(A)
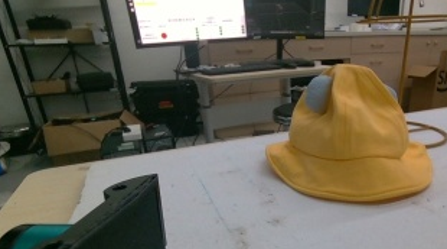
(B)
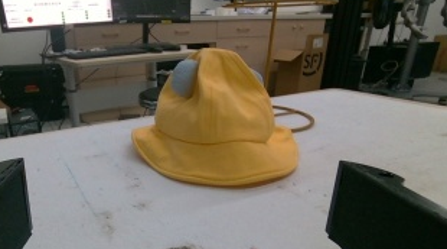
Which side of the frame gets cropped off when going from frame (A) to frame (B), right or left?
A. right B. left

B.

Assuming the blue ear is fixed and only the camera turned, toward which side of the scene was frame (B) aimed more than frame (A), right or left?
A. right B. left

A.

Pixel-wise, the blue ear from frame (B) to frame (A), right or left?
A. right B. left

A.

